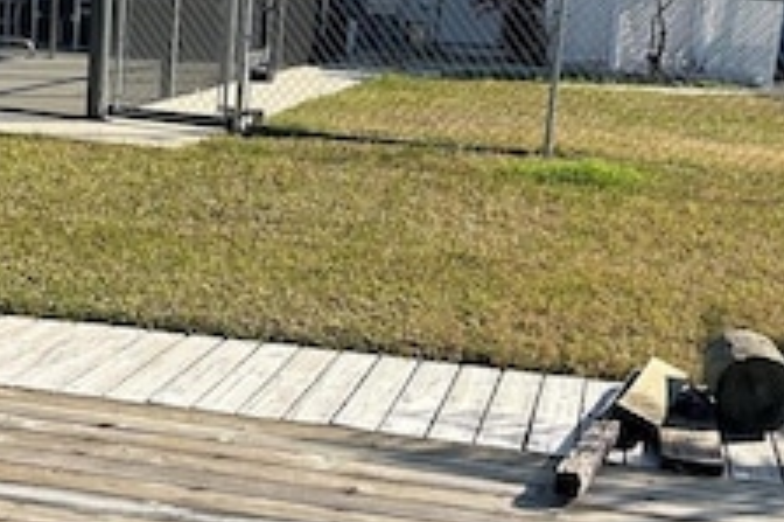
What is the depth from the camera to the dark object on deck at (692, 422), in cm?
494.3
